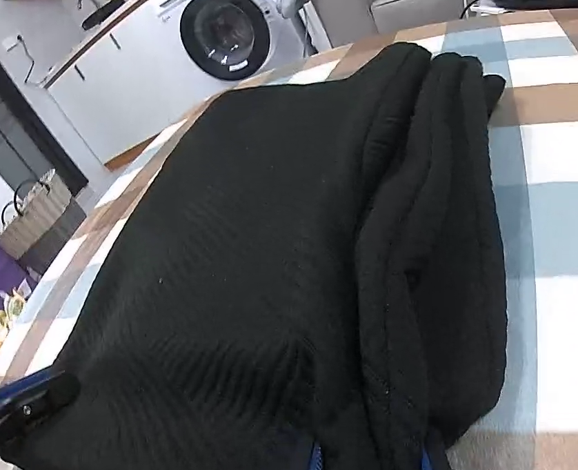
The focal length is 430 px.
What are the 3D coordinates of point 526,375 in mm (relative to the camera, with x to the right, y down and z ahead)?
(89, 51, 135)

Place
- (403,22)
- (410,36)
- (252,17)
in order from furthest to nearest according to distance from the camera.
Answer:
(252,17) → (403,22) → (410,36)

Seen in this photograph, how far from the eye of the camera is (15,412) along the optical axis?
0.722 ft

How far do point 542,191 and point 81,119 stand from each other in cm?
345.8

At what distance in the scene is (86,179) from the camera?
3.151 meters

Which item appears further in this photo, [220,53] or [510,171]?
[220,53]

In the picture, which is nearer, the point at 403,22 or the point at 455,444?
the point at 455,444

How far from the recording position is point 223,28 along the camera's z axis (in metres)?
2.088

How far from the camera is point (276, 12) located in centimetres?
189.8

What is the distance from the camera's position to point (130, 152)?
3.096 metres

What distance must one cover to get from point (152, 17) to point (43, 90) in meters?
1.283

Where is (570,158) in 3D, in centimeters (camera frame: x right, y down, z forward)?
(17.2, -5.9, 22.4)

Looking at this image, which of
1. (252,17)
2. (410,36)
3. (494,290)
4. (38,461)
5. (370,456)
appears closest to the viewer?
(370,456)

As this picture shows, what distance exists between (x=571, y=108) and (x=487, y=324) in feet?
0.761

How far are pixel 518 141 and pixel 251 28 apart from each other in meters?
2.016

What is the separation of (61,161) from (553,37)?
3.350 m

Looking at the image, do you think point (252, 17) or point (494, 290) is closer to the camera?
point (494, 290)

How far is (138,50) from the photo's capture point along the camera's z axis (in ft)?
7.867

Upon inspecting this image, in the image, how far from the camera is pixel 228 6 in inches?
75.71

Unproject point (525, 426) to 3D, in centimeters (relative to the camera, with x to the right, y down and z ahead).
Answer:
(8.3, 6.5, 12.1)

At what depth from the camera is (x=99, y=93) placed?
9.082 ft

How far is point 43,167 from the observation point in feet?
9.375

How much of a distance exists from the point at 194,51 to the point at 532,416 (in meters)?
2.389
